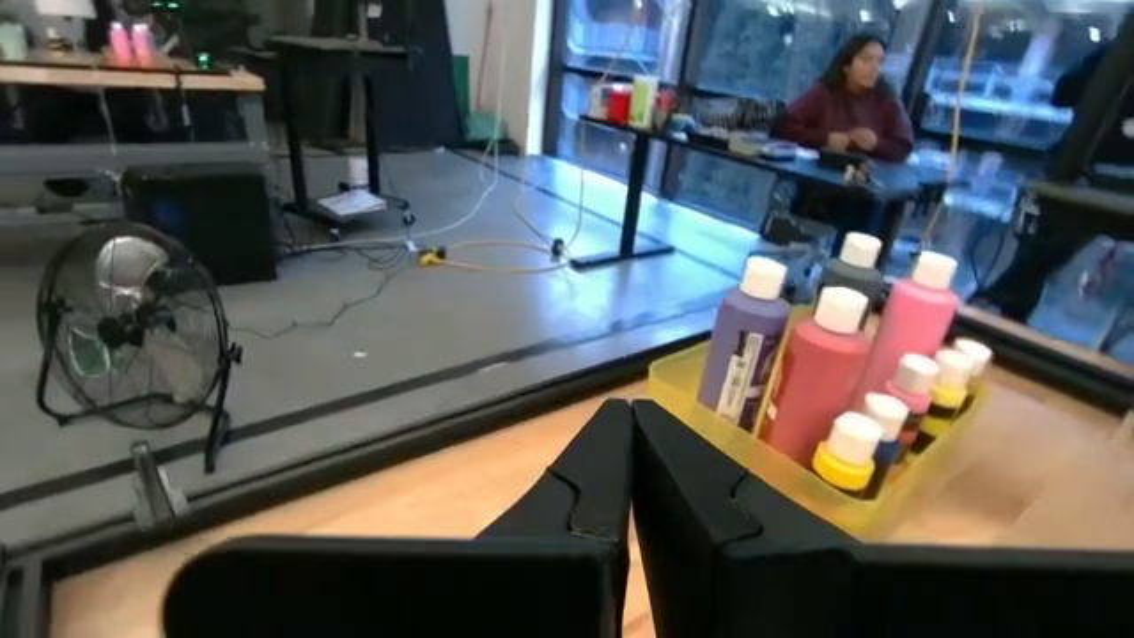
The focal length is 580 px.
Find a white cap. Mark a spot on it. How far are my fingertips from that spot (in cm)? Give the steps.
Where the fingertips would meet: pixel (625, 425), depth ≈ 11.0 cm
White cap: pixel (840, 309), depth ≈ 36.0 cm
Ahead = object depth - fingertip depth = 36.0 - 11.0 = 25.0 cm
Right of the fingertips ≈ 15.9 cm
Down from the fingertips ≈ -2.9 cm
Distance = √(ahead² + right² + down²) = √(25.0² + 15.9² + (-2.9)²) = 29.8 cm
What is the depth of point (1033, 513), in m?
0.442
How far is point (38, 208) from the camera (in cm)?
228.9
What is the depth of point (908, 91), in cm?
313.5
